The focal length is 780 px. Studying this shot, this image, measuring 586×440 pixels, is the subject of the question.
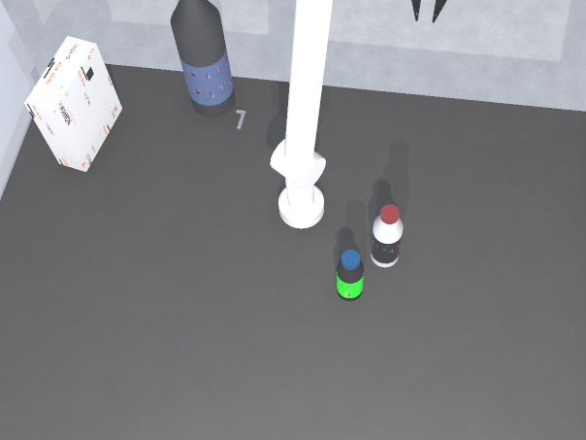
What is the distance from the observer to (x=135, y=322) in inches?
53.34

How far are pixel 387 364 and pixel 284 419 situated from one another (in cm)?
19.2

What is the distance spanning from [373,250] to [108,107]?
587 millimetres

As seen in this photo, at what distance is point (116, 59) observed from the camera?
2514 millimetres

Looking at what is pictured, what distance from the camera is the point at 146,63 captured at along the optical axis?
2.501m

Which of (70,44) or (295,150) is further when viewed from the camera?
(70,44)

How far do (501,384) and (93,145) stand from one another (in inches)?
33.91

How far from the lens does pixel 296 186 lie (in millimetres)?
1325

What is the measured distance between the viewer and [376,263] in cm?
138.0

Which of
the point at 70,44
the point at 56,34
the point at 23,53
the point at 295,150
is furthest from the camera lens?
the point at 56,34

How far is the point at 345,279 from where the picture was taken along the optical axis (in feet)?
4.184

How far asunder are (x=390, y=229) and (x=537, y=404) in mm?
366

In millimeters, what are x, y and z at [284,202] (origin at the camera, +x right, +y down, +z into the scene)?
(-15, -32, 1413)

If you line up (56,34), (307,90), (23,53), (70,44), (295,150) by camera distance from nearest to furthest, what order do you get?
(307,90)
(295,150)
(70,44)
(23,53)
(56,34)

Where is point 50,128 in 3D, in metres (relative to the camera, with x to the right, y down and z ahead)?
(-0.432, -0.163, 1.395)

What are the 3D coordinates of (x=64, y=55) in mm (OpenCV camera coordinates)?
(-406, -291, 1390)

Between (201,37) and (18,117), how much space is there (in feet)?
1.736

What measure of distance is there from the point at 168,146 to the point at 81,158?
0.542 feet

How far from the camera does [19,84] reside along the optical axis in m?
1.641

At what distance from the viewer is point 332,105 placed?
1.553m

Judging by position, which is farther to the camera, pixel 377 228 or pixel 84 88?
pixel 84 88

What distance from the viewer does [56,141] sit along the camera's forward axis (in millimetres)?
1432

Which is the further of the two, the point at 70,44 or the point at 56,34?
the point at 56,34
